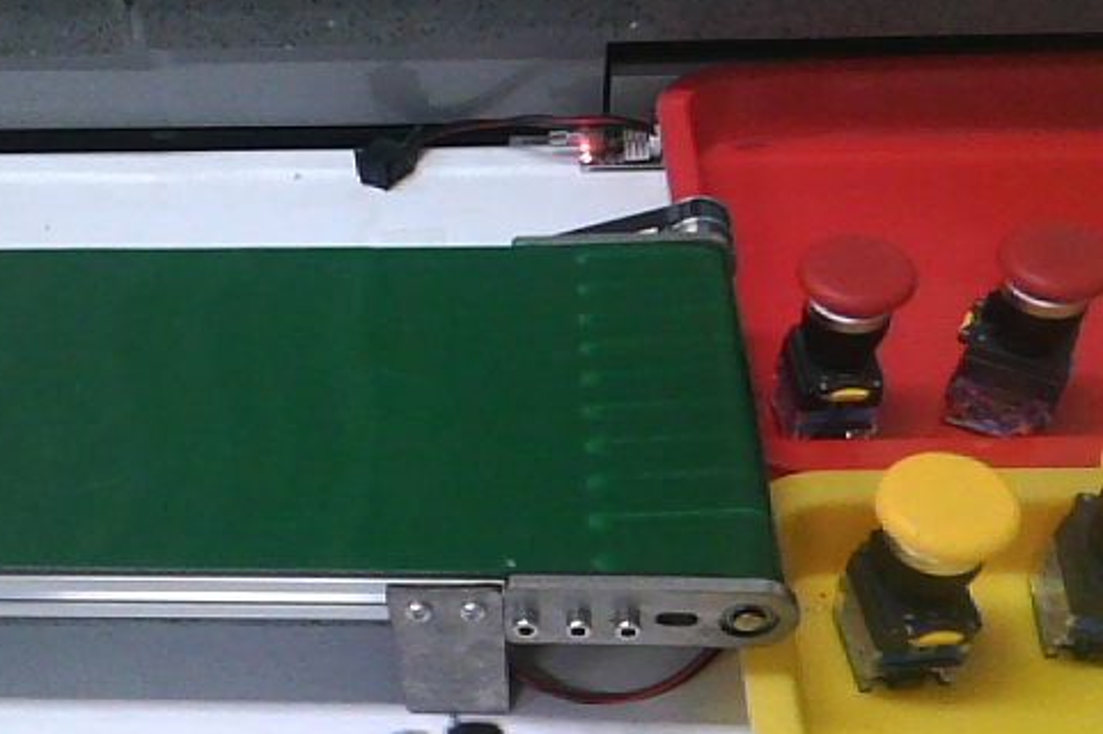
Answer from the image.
Between the red button at x=851, y=276 and the red tray, the lens is nearest to the red button.
